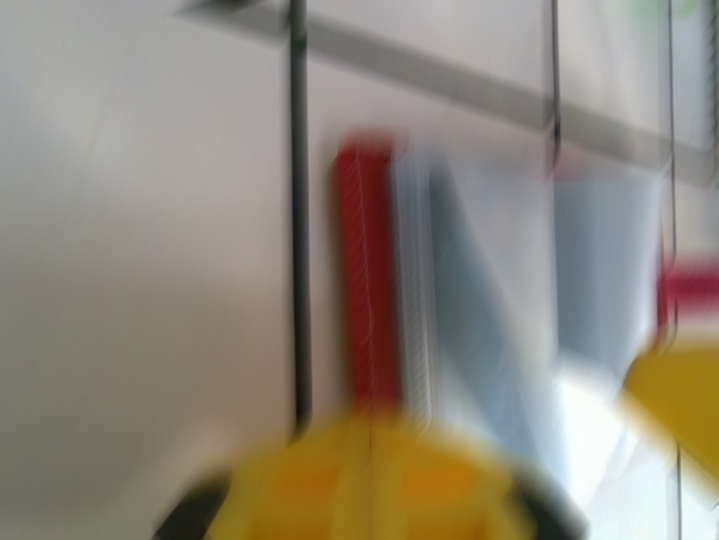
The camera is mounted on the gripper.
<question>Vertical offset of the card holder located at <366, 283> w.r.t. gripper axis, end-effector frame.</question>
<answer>In the gripper's frame, the card holder located at <366, 283> sits relative to its pointing line, up or down, at 27 mm up.</answer>
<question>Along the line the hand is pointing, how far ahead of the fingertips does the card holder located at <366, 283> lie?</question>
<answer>Moving straight along its axis, the tool tip reaches the level of the card holder located at <366, 283> after 18 mm.</answer>
